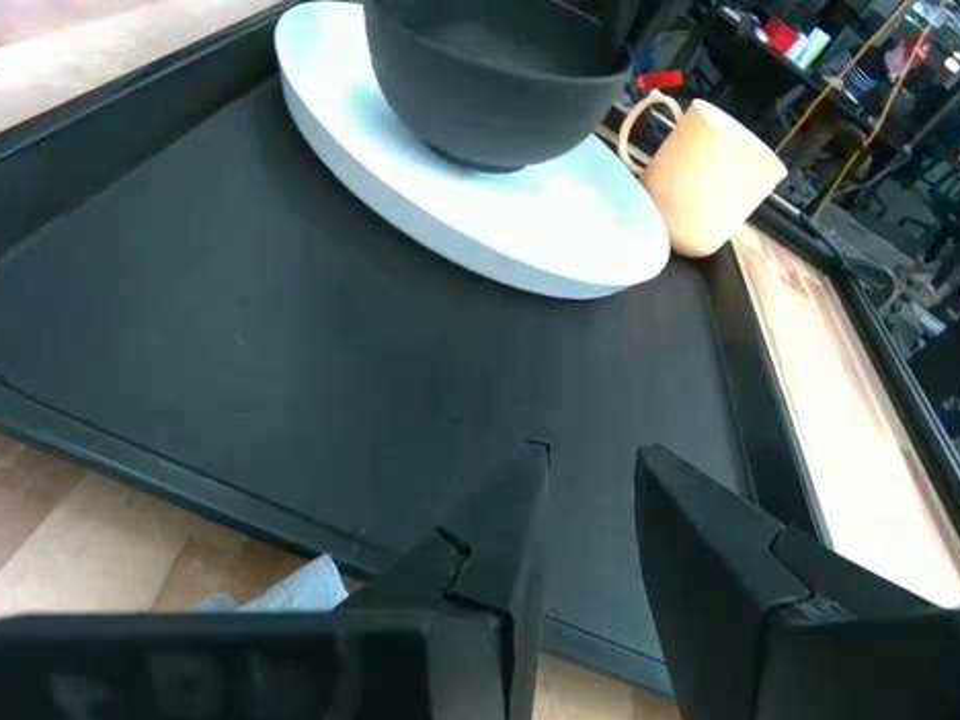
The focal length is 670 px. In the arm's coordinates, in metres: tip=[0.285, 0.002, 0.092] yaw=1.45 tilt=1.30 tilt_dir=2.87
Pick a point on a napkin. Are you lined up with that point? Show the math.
Napkin: pixel (280, 591)
Going straight down, the gripper lands: below the picture
Error right in the picture ≈ -0.036 m
Error up in the picture ≈ 0.019 m
Picture right, in the arm's axes = (cos(yaw), sin(yaw)) = (cos(1.45), sin(1.45)) = (0.121, 0.993)
Picture up, in the arm's axes = (-sin(yaw), cos(yaw)) = (-0.993, 0.121)
Move = error right × picture right + error up × picture up = -0.036 × (0.121, 0.993) + 0.019 × (-0.993, 0.121) = (-0.023, -0.033) m
New position = tip + move = (0.285, 0.002) + (-0.023, -0.033) = (0.262, -0.031) m
Distance to move = √((-0.023)² + (-0.033)²) = 0.040 m
Lined up (within 0.02 m)? 0.040 ≥ 0.02, so no
